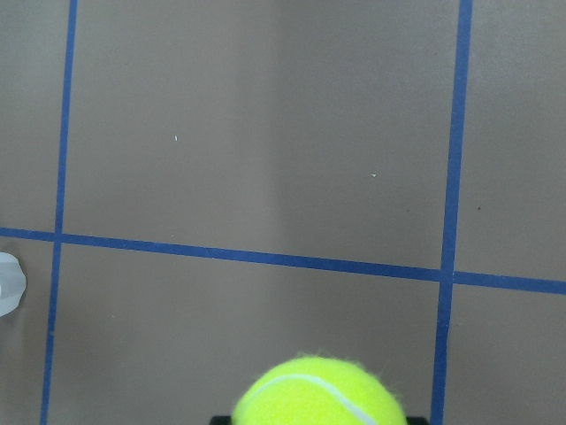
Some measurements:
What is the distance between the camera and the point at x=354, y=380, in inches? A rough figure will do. Maybe 5 inches.
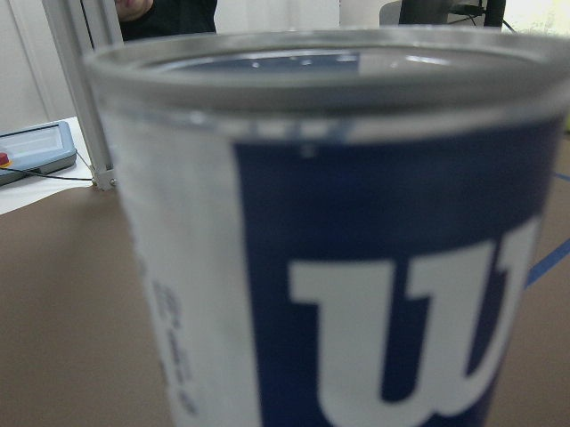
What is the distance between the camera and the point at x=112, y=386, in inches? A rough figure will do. Maybe 10 inches.
